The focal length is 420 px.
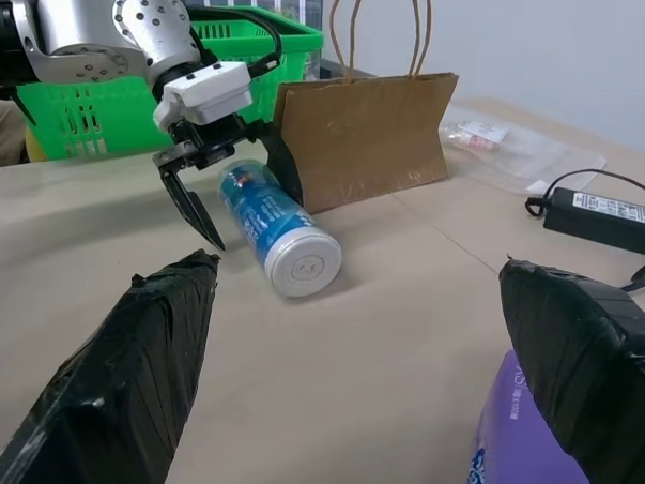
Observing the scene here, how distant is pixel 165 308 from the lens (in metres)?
0.070

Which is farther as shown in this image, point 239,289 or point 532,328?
point 239,289

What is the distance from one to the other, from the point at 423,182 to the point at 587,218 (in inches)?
6.07

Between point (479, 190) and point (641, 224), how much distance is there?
0.143 meters

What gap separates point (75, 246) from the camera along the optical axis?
34.2 centimetres

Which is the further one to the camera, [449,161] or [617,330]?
[449,161]

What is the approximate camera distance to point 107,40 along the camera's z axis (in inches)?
10.77

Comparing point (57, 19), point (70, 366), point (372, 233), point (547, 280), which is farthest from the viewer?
point (372, 233)

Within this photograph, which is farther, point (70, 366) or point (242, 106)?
point (242, 106)

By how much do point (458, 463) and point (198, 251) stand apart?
16.6 cm

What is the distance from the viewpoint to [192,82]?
0.850 ft

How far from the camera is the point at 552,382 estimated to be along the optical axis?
0.078 metres

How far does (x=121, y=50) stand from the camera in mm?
281

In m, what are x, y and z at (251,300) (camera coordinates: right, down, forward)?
(-0.049, 0.040, 0.291)

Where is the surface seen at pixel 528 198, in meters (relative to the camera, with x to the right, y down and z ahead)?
(0.193, -0.040, 0.395)

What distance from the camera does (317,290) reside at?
300 mm

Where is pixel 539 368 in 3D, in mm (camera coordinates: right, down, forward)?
(42, 25, 83)

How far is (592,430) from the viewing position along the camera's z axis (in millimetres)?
67

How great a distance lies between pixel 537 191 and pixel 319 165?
0.232 meters

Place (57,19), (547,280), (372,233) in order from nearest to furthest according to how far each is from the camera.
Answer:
(547,280) → (57,19) → (372,233)

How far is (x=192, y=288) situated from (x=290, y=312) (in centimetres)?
20.3

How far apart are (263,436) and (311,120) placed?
25.4 cm

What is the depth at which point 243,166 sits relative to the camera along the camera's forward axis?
360 mm
